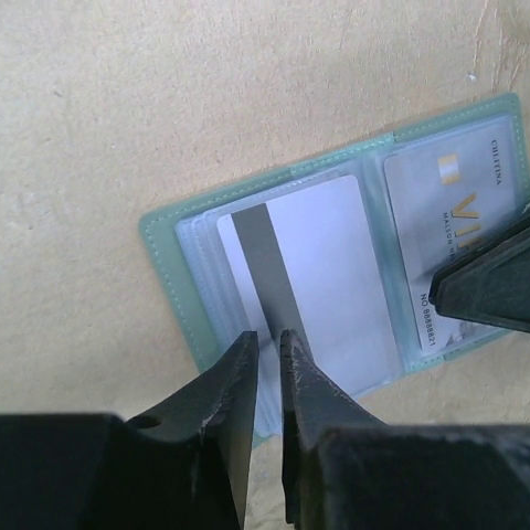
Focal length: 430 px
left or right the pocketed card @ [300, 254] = Right.
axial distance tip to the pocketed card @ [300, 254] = 4 cm.
